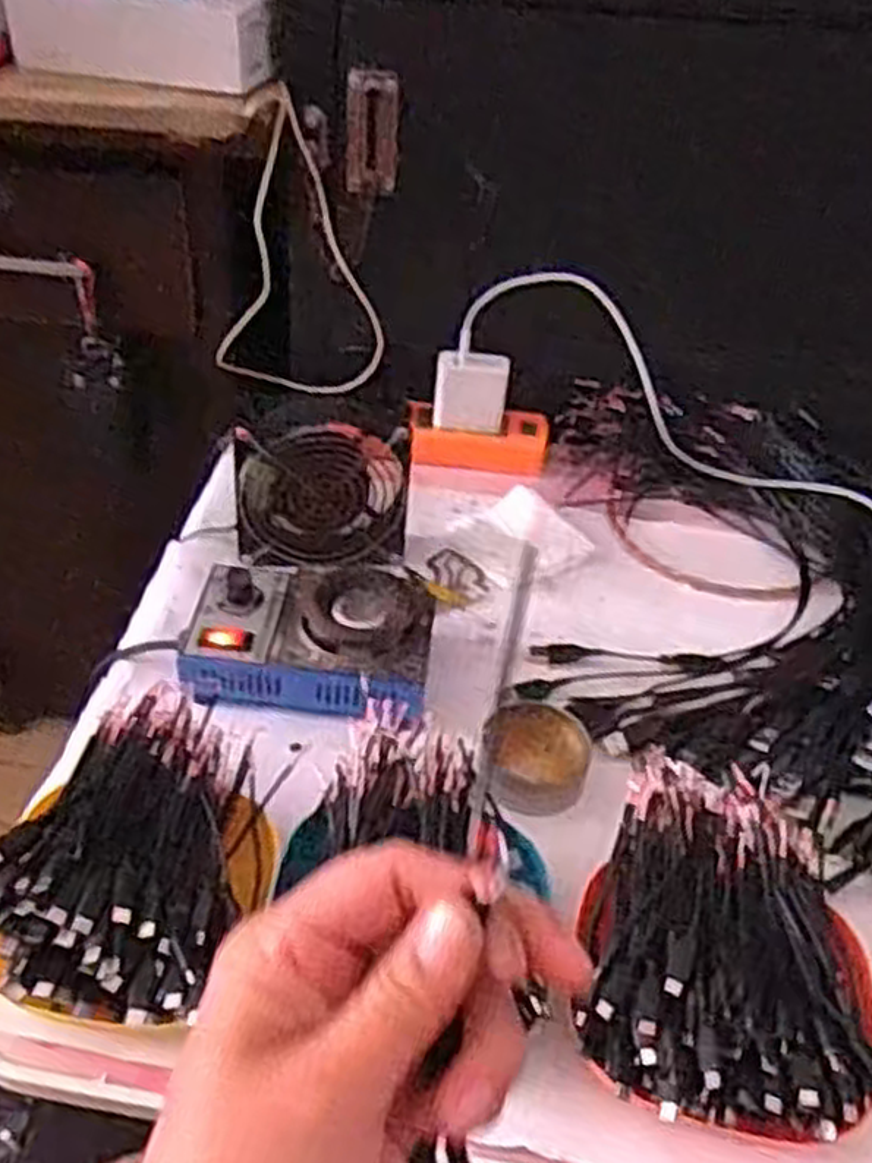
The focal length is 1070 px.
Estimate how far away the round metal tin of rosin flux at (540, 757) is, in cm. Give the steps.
Edge pixels: (539, 701), (539, 816)
Real span ~ 6.7 cm
Apparent span = 816 - 701 = 115 px
Depth = focal length * real span / apparent span = 1070 * 6.7 / 115 = 62.3 cm
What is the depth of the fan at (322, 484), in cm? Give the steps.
Edge pixels: (236, 492), (406, 492)
Real span ~ 11.9 cm
Apparent span = 406 - 236 = 170 px
Depth = focal length * real span / apparent span = 1070 * 11.9 / 170 = 74.9 cm
